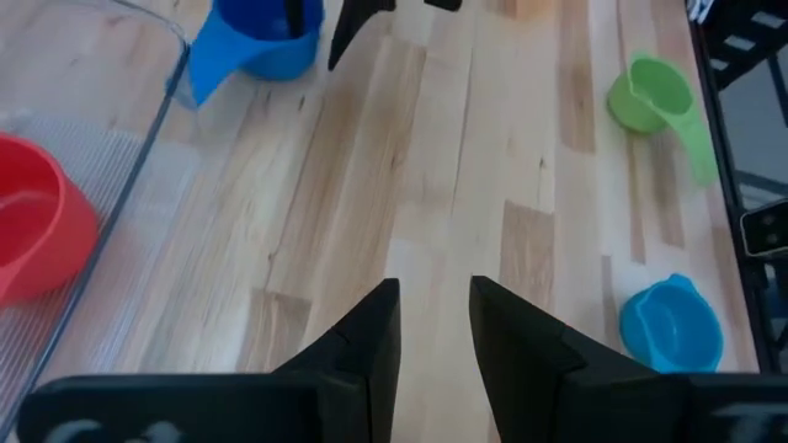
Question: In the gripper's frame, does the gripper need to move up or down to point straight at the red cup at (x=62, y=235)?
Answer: down

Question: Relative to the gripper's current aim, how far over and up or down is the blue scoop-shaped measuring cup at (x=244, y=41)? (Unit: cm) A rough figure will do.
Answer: left by 12; up by 8

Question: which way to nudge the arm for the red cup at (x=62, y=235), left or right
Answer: left

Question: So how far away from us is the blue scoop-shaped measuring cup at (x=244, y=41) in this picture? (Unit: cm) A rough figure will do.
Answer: 28

